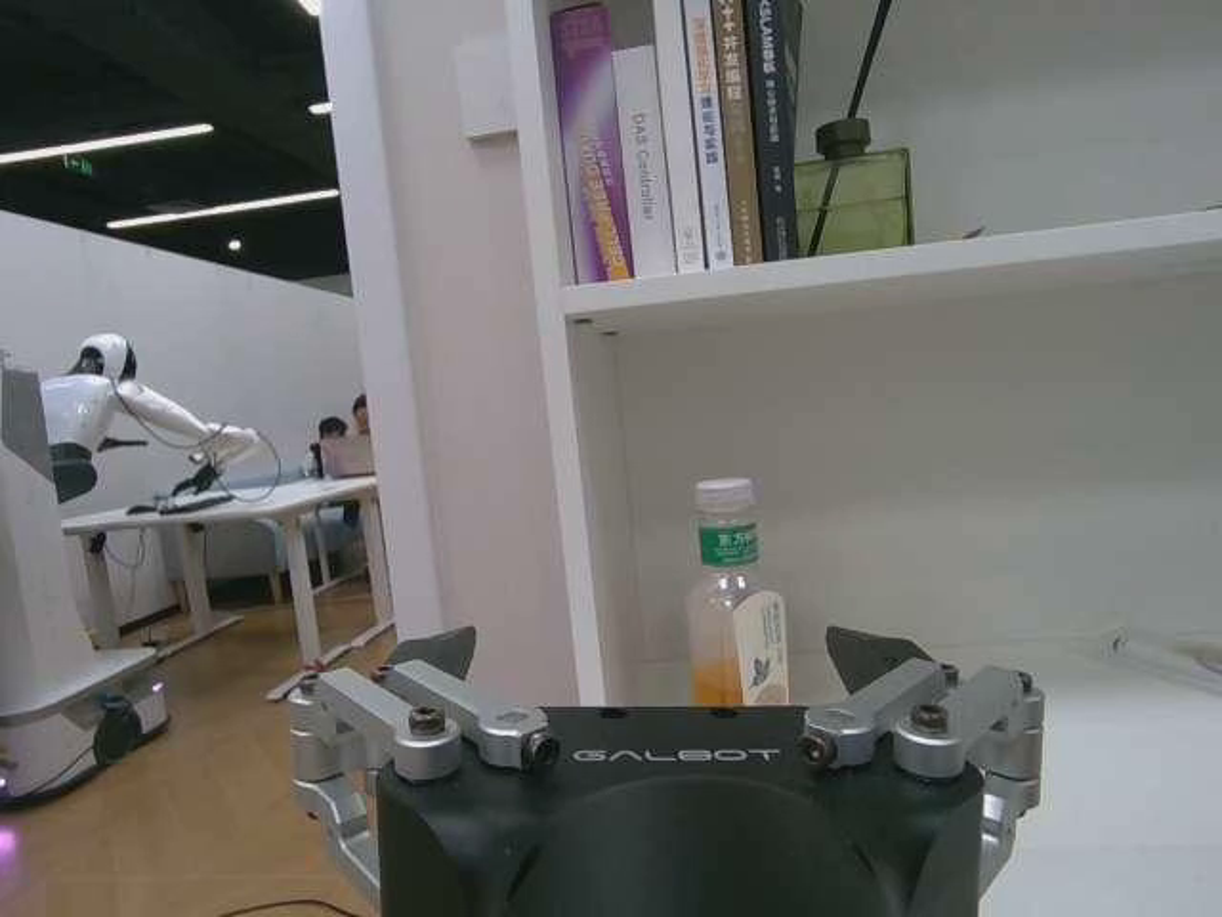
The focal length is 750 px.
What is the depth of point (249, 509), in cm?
303.0
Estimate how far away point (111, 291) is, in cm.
410.2
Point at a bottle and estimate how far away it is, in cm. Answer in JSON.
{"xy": [734, 600], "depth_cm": 51.2}
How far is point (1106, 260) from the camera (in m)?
0.49
